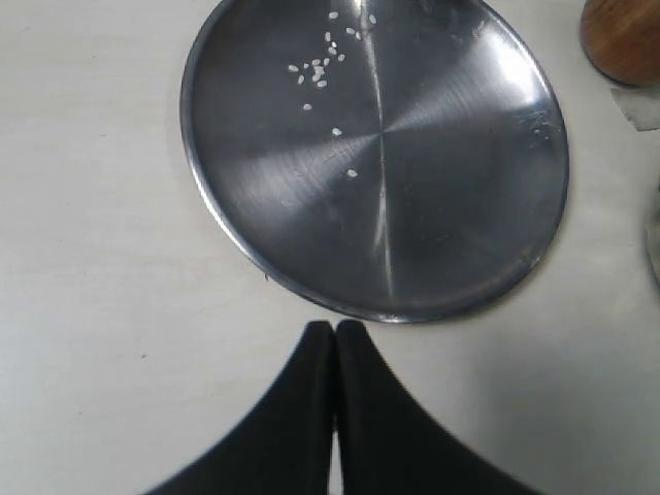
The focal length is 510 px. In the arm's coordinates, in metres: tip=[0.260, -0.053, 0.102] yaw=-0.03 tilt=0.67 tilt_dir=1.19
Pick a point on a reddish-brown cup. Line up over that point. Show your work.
Reddish-brown cup: at (625, 40)
Spot straight below the gripper: (266, 360)
Gap right in the picture ≈ 0.188 m
Gap up in the picture ≈ 0.172 m
Picture right, in the arm's axes = (cos(yaw), sin(yaw)) = (cos(-0.03), sin(-0.03)) = (1.000, -0.030)
Picture up, in the arm's axes = (-sin(yaw), cos(yaw)) = (0.030, 1.000)
Move = gap right × picture right + gap up × picture up = 0.188 × (1.000, -0.030) + 0.172 × (0.030, 1.000) = (0.193, 0.166) m
Target = tip + move = (0.260, -0.053) + (0.193, 0.166) = (0.453, 0.113) m
Distance to move = √(0.193² + 0.166²) = 0.255 m
Lined up already (within 0.02 m)? 0.255 ≥ 0.02, so no
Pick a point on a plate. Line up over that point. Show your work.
Plate: at (442, 206)
Spot straight below the gripper: (266, 360)
Gap right in the picture ≈ 0.087 m
Gap up in the picture ≈ 0.077 m
Picture right, in the arm's axes = (cos(yaw), sin(yaw)) = (cos(-0.03), sin(-0.03)) = (1.000, -0.030)
Picture up, in the arm's axes = (-sin(yaw), cos(yaw)) = (0.030, 1.000)
Move = gap right × picture right + gap up × picture up = 0.087 × (1.000, -0.030) + 0.077 × (0.030, 1.000) = (0.089, 0.074) m
Target = tip + move = (0.260, -0.053) + (0.089, 0.074) = (0.349, 0.021) m
Distance to move = √(0.089² + 0.074²) = 0.116 m
Lined up already (within 0.02 m)? 0.116 ≥ 0.02, so no
